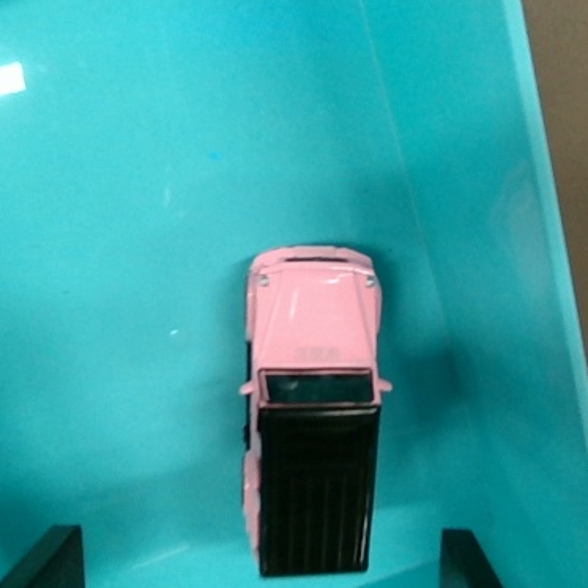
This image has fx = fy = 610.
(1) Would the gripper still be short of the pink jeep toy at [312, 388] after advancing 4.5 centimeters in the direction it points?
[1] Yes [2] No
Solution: 1
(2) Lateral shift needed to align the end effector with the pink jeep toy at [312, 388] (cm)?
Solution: 1.3 centimeters to the right.
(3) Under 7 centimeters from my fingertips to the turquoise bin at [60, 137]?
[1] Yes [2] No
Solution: 2
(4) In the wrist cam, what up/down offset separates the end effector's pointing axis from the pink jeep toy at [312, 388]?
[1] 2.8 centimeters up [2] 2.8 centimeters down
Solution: 1
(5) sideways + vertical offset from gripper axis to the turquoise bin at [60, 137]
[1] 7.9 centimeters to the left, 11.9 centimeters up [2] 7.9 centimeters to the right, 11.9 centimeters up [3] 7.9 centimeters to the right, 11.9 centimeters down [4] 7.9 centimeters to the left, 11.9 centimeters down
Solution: 1
